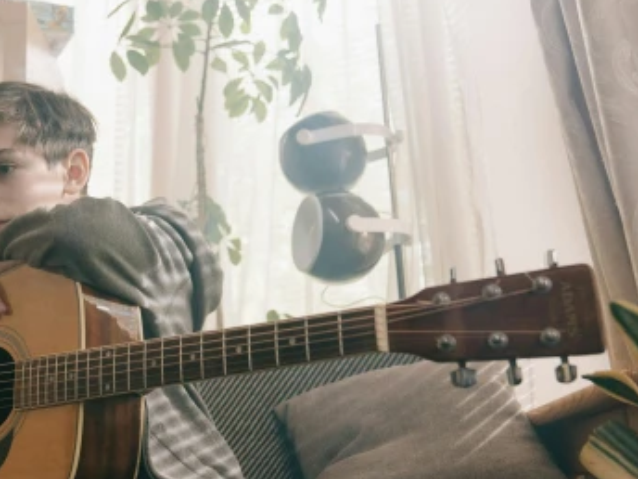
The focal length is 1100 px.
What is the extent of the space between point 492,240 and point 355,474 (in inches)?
31.9

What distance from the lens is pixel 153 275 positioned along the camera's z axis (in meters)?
1.43

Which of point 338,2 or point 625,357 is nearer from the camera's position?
point 625,357

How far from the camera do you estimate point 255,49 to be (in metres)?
2.49

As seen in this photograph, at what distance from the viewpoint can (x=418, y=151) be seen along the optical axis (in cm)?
232

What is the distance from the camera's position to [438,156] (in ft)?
7.47

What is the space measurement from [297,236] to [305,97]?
1.49ft

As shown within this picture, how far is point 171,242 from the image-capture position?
149 cm

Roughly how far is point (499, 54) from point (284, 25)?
478 mm

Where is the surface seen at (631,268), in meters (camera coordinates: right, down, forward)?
(0.39, 0.03, 1.46)

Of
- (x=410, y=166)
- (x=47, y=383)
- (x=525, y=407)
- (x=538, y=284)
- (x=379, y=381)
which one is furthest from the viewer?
(x=410, y=166)

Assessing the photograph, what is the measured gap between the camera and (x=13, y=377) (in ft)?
4.31

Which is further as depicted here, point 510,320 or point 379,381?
point 379,381

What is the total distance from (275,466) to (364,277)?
2.30 ft

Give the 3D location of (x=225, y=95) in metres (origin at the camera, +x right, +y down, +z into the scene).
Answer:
(-0.21, -0.32, 2.46)

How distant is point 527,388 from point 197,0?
1.27 m

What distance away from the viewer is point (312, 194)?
2.11m

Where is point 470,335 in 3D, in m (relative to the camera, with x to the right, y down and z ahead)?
(0.14, 0.09, 1.10)

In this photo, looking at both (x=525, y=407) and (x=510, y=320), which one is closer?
(x=510, y=320)

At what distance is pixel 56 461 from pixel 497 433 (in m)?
0.55

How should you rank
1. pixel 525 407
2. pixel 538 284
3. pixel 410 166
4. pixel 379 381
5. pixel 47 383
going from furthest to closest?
pixel 410 166 > pixel 525 407 > pixel 379 381 > pixel 47 383 > pixel 538 284

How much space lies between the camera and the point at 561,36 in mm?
1608

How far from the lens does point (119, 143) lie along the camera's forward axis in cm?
271
